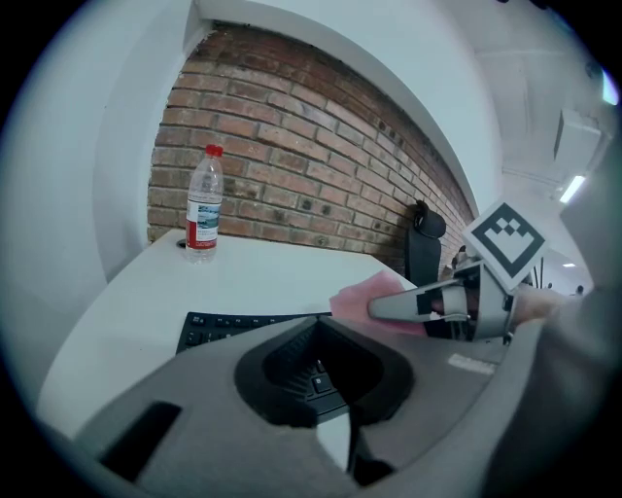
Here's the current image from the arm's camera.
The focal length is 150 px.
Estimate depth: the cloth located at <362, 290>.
Approx. 18.2 cm.
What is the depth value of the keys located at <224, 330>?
Approx. 13.0 cm.
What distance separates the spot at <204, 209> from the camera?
Approx. 22.0 cm.
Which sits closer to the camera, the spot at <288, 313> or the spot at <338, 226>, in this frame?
The spot at <288, 313>.
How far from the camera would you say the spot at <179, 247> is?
Approx. 27.6 cm.
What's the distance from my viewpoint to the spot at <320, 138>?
Approx. 41.6 cm.
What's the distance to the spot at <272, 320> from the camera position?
Approx. 16.5 cm.
